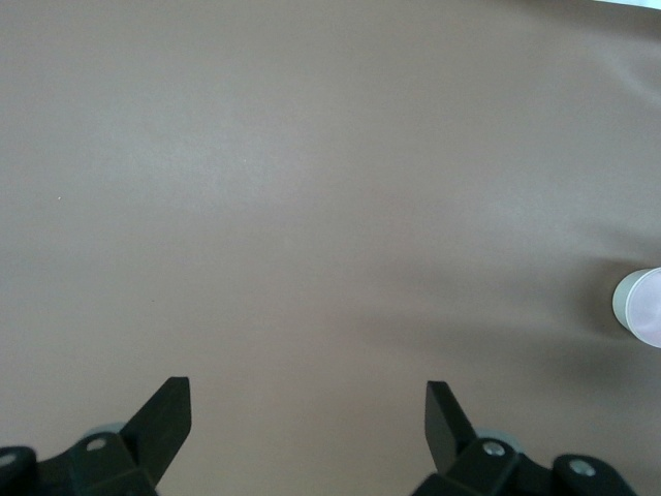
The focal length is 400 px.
> What's the distance from my viewpoint to the spot at pixel (404,424)?
621 millimetres
> How far off is the spot at pixel (392,210) from whoever took this picture?
596 millimetres
> What's the range from the camera to the spot at pixel (447,337)?
612 millimetres
> Depth estimate for the spot at pixel (121,270), please.
598 millimetres
> The spot at pixel (481,347) — depth?
614 millimetres
> What's the distance to the spot at pixel (153,217) from the camera position?
592 millimetres
> How far from the camera would you say the spot at pixel (54,23) is?
567 millimetres
